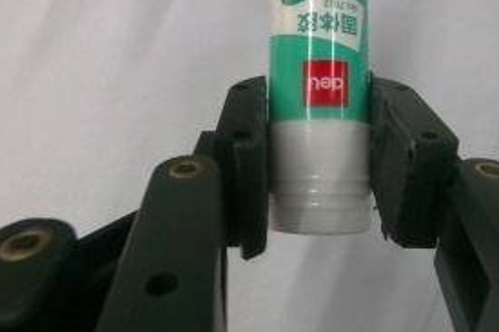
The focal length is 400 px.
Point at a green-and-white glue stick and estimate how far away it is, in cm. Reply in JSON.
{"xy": [318, 68], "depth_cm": 8.5}
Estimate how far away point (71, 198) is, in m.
0.18
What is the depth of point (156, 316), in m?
0.04
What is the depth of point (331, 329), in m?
0.15
